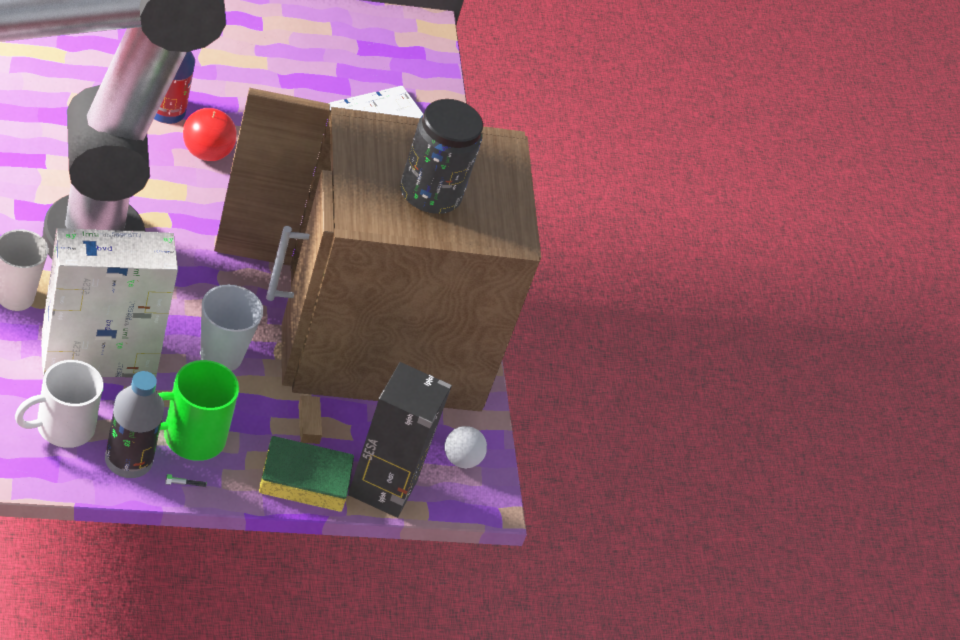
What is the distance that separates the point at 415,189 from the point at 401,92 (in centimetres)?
65.0

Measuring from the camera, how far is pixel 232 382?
2.82m

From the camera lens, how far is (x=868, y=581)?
12.845 feet

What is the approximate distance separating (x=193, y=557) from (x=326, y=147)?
3.152ft

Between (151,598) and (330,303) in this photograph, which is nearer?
(330,303)

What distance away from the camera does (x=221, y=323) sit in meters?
2.97

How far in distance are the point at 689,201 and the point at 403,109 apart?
123.2 cm

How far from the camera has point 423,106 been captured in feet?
11.17

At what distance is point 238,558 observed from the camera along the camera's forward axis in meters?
3.62

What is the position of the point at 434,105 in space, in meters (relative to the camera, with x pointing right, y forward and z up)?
(-0.057, 2.735, 0.271)

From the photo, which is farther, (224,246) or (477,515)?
(224,246)

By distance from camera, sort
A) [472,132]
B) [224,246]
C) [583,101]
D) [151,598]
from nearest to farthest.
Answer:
1. [472,132]
2. [224,246]
3. [151,598]
4. [583,101]

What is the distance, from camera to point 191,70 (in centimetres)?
318.3

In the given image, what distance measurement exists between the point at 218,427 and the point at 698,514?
1.35 meters

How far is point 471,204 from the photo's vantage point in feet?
9.29

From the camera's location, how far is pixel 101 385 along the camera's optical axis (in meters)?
2.78

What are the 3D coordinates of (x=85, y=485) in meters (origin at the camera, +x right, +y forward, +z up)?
(-0.505, 2.778, -0.212)

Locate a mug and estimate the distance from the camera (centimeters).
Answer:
(200, 410), 276.8 centimeters
